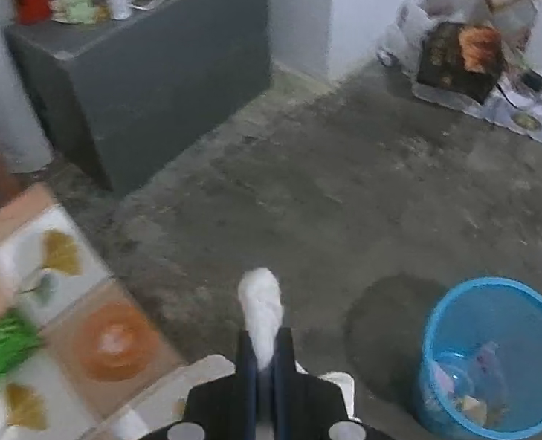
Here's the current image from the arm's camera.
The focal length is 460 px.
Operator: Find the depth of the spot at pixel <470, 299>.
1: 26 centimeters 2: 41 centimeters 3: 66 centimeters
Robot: 3
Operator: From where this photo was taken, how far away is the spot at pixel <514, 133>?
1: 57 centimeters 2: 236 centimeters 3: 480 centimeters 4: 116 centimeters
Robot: 4
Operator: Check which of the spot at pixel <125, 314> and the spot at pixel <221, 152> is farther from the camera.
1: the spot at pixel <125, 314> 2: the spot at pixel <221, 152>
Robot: 2
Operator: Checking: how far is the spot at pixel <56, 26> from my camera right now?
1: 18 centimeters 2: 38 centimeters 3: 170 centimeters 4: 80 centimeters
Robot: 4
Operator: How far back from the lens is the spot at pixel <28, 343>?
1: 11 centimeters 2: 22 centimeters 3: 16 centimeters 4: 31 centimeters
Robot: 4
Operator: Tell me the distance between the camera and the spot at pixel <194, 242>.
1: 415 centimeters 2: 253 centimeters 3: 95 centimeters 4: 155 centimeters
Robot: 3
